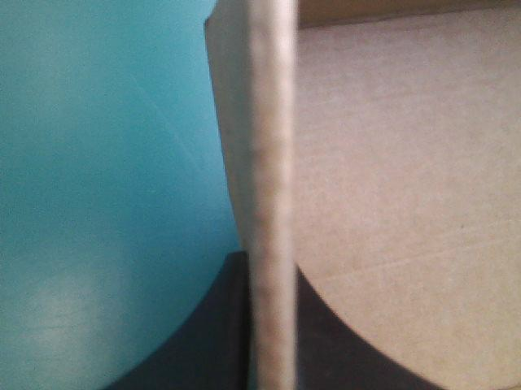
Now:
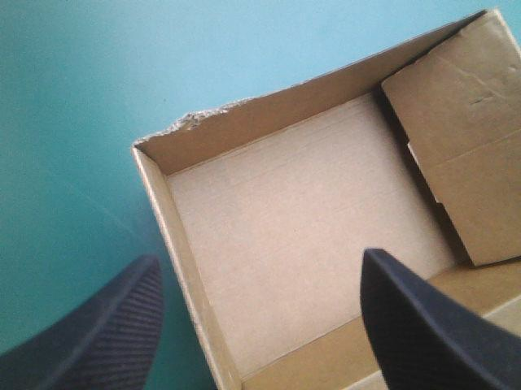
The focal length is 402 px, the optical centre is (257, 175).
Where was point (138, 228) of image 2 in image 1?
[179, 153]
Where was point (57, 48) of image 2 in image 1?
out of view
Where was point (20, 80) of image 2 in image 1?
out of view
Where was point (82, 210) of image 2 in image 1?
[125, 114]
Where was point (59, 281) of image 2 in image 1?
[79, 183]
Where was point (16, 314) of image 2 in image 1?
[26, 203]
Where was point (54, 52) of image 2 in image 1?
out of view
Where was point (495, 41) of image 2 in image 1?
out of view
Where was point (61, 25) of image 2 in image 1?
out of view
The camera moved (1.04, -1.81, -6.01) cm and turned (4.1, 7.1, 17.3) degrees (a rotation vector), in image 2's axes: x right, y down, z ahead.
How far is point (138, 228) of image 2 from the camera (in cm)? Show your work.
In image 1: (179, 153)
Lens distortion: small
Corrected for the turn = (179, 153) rotated by (-4.1, -7.1, -17.3) degrees = (128, 214)
Parallax in y = 214 - 228 = -14 px
Pixels from centre = 214 - 175 = 39 px
Depth = (focal length × move down - pixels from centre × move ahead) / parallax = (402 × (-1.81) - 39 × (-6.01)) / (-14) = (-727.62 - (-234.39)) / (-14) = -493.23 / (-14) = 35.2 cm
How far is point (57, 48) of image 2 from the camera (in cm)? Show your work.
In image 1: out of view, so can't triangulate
Depth ≈ 37.5 cm
